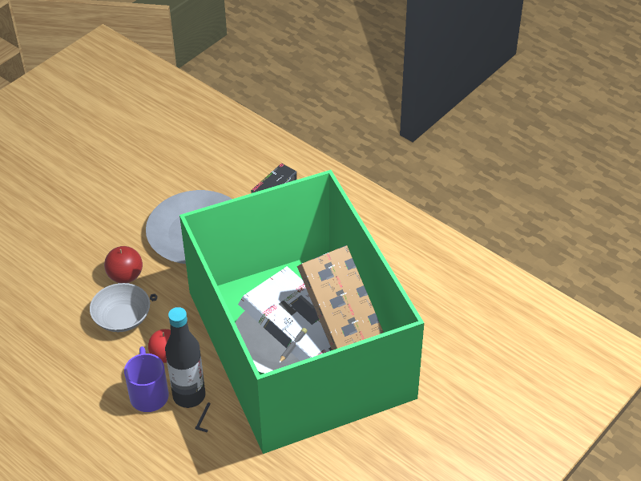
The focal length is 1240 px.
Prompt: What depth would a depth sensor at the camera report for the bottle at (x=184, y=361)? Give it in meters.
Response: 2.14 m

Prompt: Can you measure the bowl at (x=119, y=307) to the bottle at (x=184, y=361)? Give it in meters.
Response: 0.31 m

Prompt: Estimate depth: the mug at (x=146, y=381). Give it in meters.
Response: 2.28 m

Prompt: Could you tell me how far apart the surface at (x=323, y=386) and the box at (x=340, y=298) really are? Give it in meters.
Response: 0.18 m

